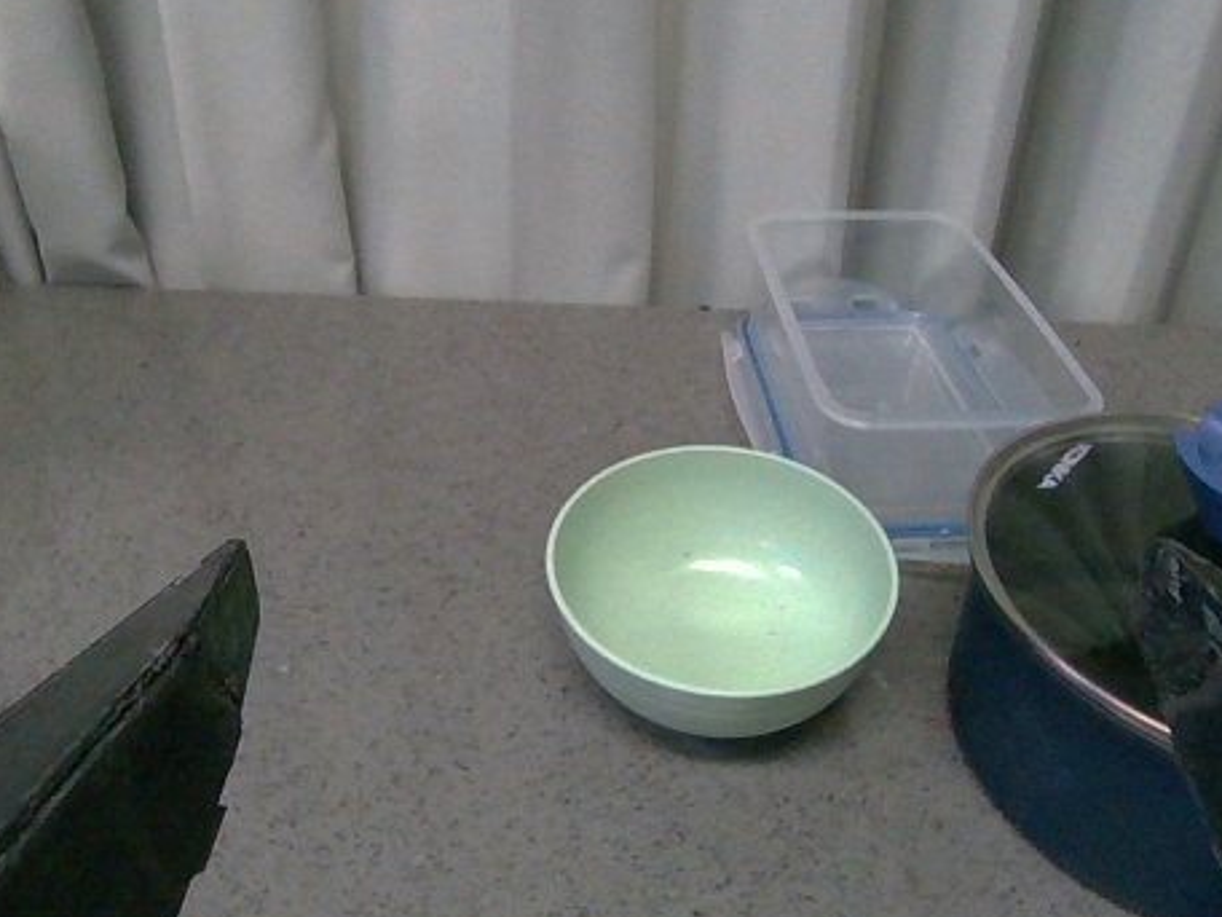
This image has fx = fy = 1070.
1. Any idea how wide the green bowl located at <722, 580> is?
Around 13.1 cm across.
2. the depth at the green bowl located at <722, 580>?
47.3 cm, roughly.
